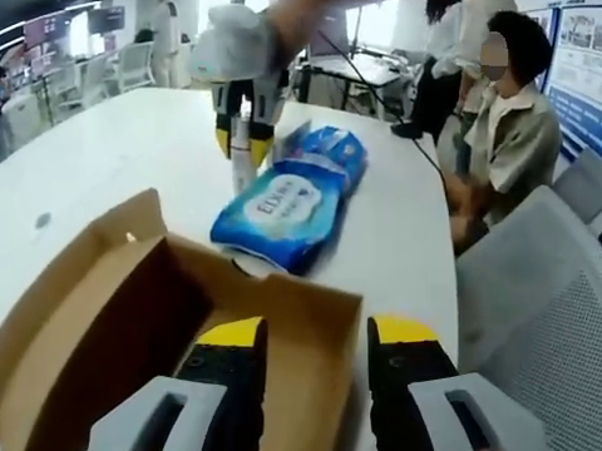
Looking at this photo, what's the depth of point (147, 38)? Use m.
About 2.052 m
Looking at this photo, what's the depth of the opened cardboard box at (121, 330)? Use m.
About 0.146 m
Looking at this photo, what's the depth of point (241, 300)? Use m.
About 0.205 m
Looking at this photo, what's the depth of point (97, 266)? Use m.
About 0.235 m
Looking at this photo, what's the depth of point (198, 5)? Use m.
About 3.428 m
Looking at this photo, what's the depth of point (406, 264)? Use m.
About 0.302 m
